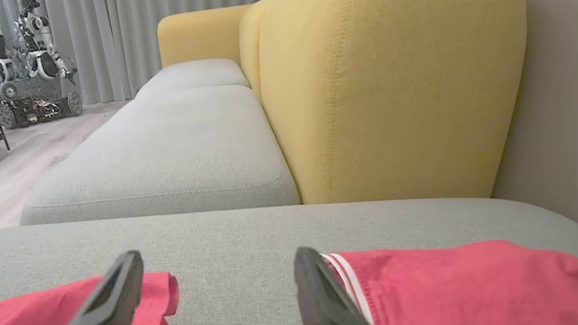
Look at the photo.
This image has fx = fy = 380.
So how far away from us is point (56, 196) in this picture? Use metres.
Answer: 0.662
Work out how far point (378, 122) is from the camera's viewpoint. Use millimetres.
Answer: 631
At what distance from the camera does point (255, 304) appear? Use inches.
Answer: 12.5
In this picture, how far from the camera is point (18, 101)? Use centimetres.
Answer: 290.1
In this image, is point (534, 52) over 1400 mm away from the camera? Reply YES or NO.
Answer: NO
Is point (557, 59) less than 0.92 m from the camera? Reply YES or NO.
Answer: YES
